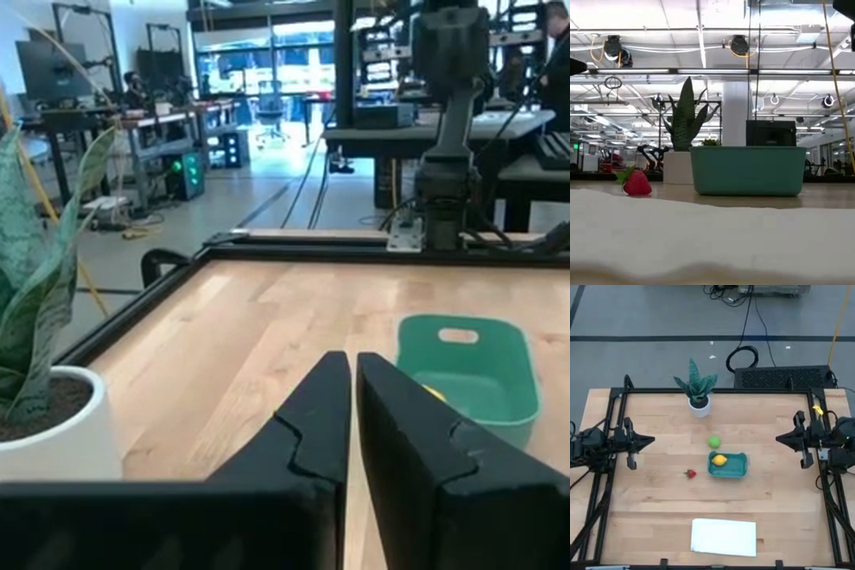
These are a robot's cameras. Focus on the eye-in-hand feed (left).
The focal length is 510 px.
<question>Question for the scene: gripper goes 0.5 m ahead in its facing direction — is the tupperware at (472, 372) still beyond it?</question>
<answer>Nope</answer>
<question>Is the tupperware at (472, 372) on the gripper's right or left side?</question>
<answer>Right</answer>
